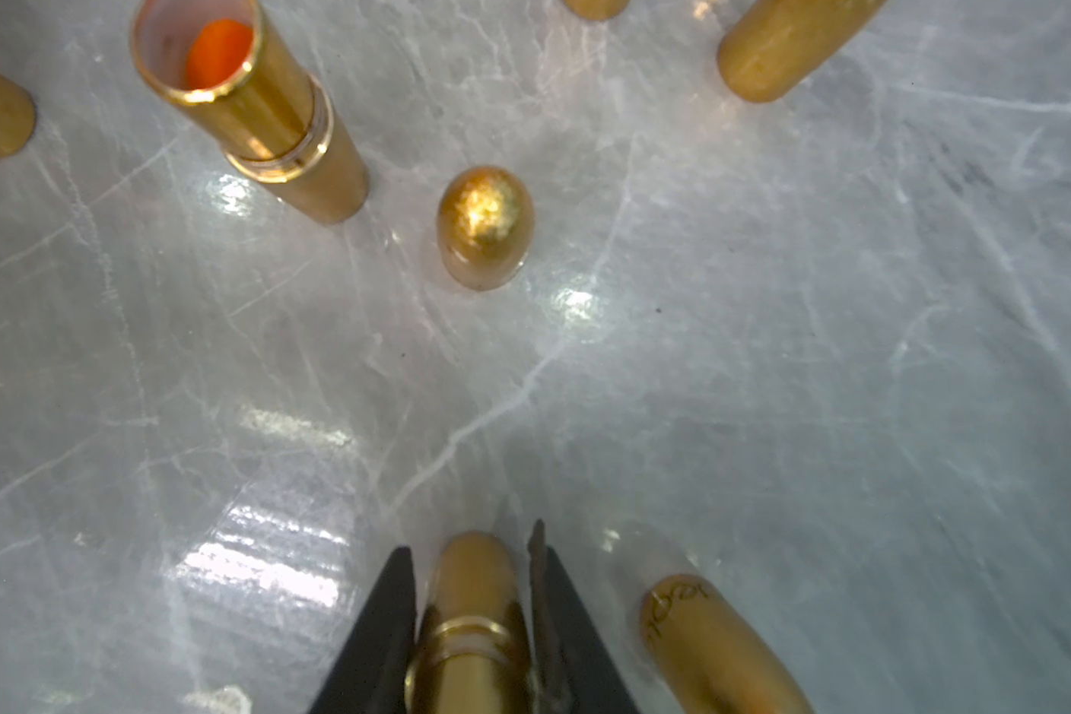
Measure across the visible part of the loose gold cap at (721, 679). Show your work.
Actual span ≈ 1.8 cm
Edges: (681, 706), (769, 648)
Apparent span = √((769 − 681)² + (706 − 648)²) = 105 px
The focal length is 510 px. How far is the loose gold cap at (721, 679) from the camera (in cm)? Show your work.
Depth = focal length × actual span ÷ apparent span = 510 × 1.8 ÷ 105 = 8.7 cm
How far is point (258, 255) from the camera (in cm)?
11.9
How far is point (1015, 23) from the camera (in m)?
0.124
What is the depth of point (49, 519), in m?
0.113
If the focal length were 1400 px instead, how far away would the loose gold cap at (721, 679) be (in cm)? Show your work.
Depth = focal length × actual span ÷ apparent span = 1400 × 1.8 ÷ 105 = 24.0 cm
